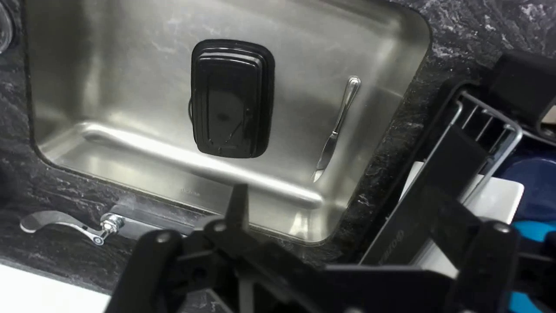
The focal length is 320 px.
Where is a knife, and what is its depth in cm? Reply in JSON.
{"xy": [336, 130], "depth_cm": 60.4}
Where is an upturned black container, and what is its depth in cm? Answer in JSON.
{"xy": [230, 100], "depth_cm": 57.4}
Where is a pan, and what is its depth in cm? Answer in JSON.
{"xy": [537, 228], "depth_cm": 29.2}
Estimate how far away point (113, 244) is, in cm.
64.0
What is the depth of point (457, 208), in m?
0.133
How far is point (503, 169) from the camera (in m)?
0.296
